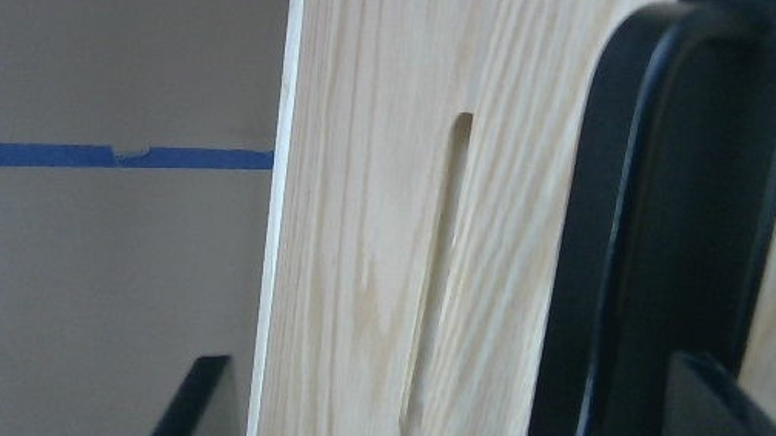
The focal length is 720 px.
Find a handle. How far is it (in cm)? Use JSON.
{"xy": [648, 296], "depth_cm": 13.6}
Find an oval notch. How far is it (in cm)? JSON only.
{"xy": [433, 296], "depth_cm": 23.9}
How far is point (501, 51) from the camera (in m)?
0.207
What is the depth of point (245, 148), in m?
0.353
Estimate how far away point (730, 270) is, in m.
0.145
